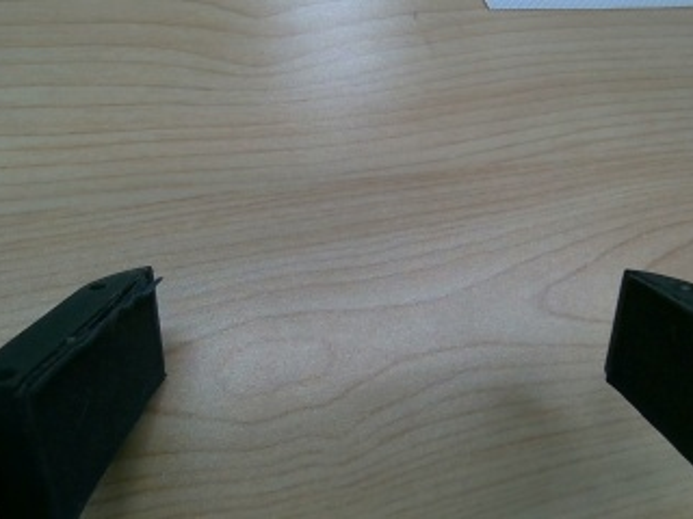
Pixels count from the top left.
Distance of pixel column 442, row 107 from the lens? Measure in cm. Maybe 14.8 cm.
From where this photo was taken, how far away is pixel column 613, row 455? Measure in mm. The camera is 103 mm from pixel column 613, row 455.
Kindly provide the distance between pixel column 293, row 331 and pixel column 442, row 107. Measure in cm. About 8.8 cm.
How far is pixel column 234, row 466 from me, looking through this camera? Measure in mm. Roughly 92 mm.
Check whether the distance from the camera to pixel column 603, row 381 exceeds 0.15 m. No.
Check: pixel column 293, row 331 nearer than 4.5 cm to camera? No.
